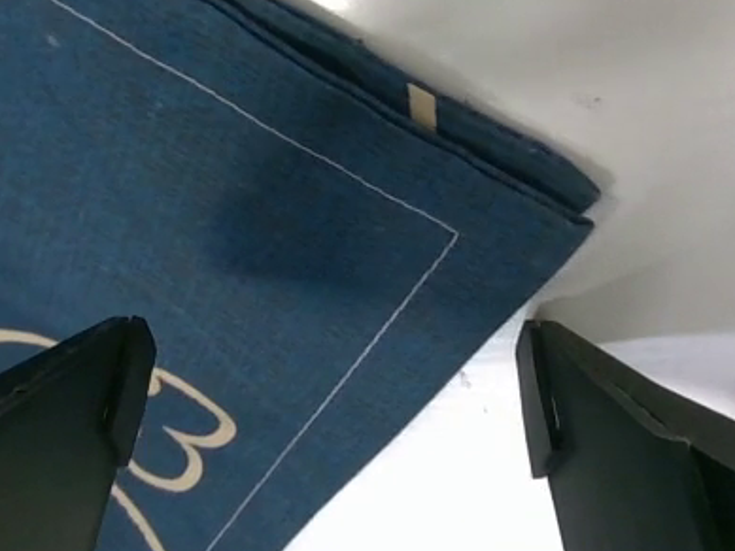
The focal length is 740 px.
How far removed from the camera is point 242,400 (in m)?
0.191

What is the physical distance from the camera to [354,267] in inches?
5.96

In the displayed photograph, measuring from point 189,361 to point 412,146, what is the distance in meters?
0.090

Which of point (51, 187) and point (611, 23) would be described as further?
point (51, 187)

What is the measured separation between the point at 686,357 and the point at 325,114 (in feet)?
0.265

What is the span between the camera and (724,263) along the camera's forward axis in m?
0.125

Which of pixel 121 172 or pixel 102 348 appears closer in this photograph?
pixel 102 348

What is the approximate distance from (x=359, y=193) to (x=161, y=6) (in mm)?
48

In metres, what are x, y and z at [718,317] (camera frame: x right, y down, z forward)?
(0.062, 0.008, 0.132)

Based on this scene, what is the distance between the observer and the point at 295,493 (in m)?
0.212

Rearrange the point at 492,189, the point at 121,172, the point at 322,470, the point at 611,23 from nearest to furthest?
the point at 611,23
the point at 492,189
the point at 121,172
the point at 322,470

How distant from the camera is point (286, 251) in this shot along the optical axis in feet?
0.508

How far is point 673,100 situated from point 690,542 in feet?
0.210

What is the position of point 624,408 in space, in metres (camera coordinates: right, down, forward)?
(0.034, 0.018, 0.099)

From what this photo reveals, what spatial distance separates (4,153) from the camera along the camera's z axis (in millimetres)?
162

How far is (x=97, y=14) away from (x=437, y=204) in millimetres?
72

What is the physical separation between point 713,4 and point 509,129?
0.035m

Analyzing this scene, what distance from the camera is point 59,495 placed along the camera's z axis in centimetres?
11.5

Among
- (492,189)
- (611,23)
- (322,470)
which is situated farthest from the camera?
(322,470)

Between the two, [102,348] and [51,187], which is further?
[51,187]

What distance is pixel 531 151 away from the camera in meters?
0.123

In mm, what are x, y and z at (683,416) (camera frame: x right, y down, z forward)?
(40, 18, 95)

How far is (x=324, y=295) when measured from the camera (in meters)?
0.159
